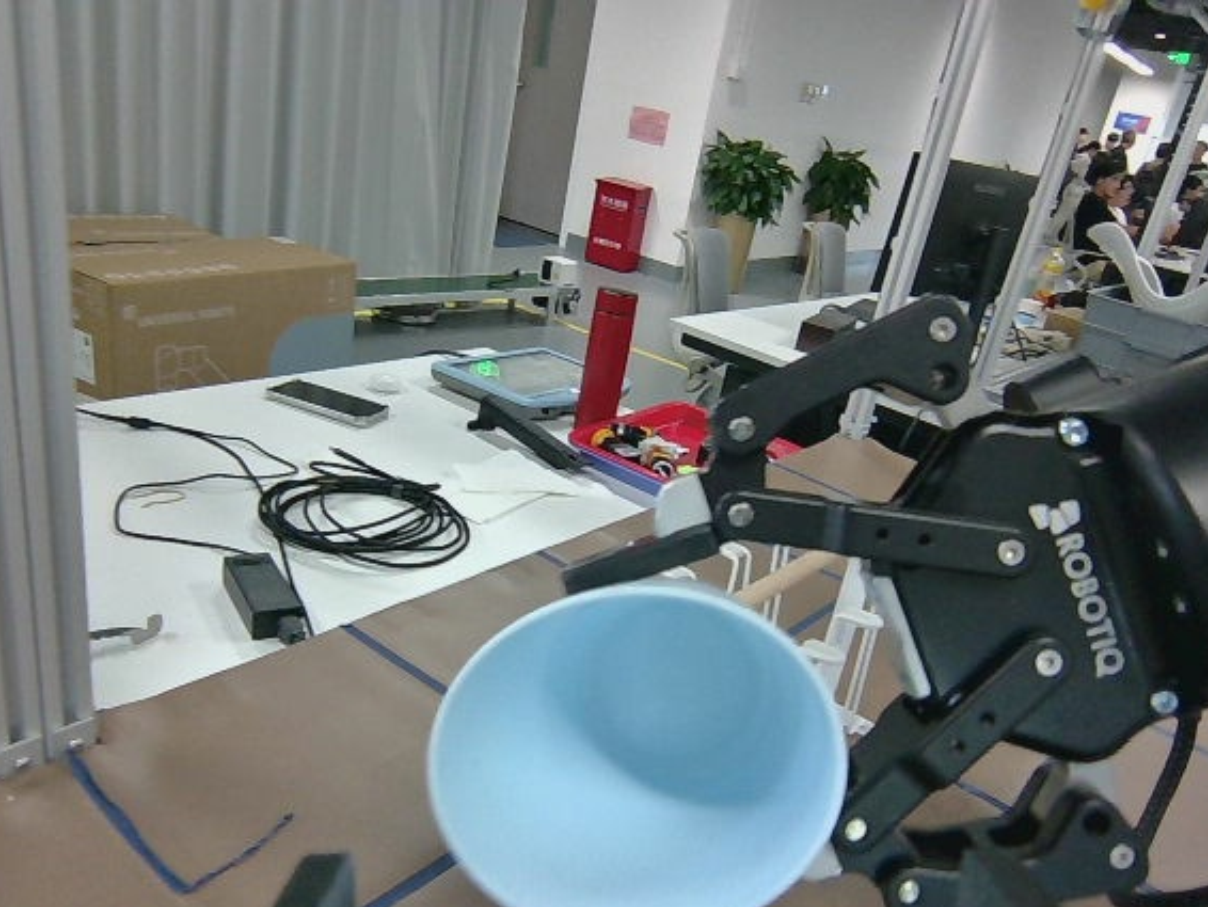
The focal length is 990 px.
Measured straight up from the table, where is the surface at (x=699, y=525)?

33.6cm

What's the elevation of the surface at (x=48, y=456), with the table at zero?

20.5cm

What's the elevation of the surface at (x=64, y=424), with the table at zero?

22.2cm

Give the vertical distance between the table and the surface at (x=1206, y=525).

37.1cm

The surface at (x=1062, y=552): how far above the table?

35.3cm

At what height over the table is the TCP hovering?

32.5cm

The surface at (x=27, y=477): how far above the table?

19.7cm

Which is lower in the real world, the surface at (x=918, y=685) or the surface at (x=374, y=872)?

the surface at (x=374, y=872)

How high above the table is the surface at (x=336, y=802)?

0.0cm

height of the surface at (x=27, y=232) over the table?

32.3cm

